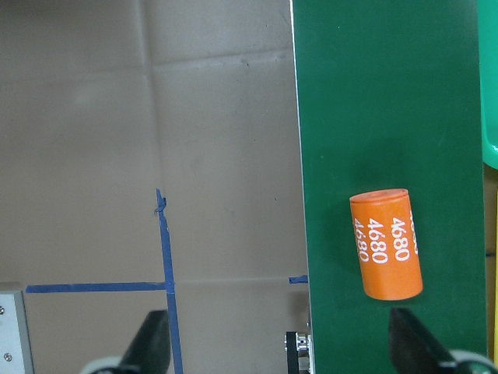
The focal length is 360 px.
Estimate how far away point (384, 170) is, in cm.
30.5
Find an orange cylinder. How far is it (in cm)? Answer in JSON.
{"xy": [383, 220], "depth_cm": 27.3}
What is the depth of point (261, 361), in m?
0.411
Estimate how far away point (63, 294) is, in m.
0.436
